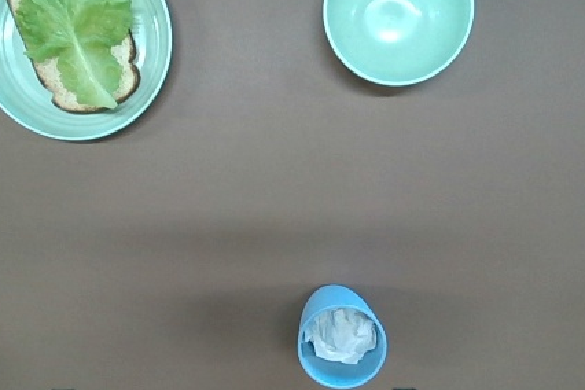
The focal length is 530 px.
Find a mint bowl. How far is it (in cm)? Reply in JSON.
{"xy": [397, 2], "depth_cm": 51.5}
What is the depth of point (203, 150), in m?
0.551
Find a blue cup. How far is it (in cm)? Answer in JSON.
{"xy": [330, 372], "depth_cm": 49.2}
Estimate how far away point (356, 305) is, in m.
0.481
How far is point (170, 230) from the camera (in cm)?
56.3
